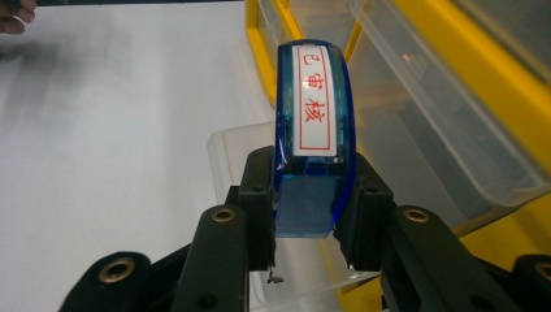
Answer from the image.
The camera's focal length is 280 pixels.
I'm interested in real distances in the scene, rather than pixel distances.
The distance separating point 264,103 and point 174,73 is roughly one hundred twenty-seven millimetres.
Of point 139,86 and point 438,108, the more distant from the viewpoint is point 139,86.
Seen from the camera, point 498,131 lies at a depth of eighty-four millimetres.
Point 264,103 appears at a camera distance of three hundred sixty-two millimetres.
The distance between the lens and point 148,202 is two hundred seventy-three millimetres.
